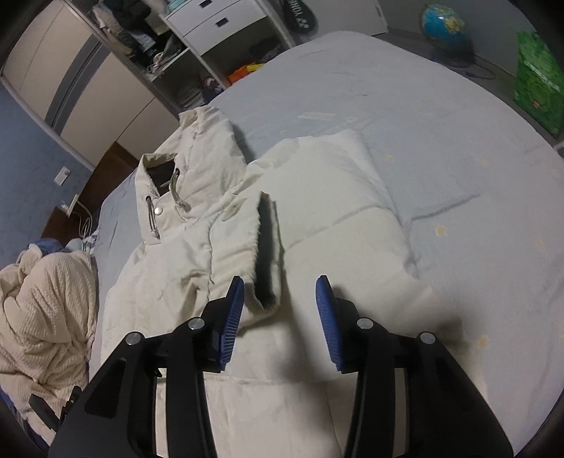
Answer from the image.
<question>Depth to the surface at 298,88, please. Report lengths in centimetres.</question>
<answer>41.7</answer>
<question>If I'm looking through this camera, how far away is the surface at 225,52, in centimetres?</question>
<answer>123.5</answer>
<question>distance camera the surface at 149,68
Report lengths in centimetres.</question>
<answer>94.3</answer>
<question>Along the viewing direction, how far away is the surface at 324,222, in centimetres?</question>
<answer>16.0</answer>
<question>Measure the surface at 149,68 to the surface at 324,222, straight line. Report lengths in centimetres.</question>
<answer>161.6</answer>
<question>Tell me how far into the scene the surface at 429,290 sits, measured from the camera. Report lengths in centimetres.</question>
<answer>11.5</answer>
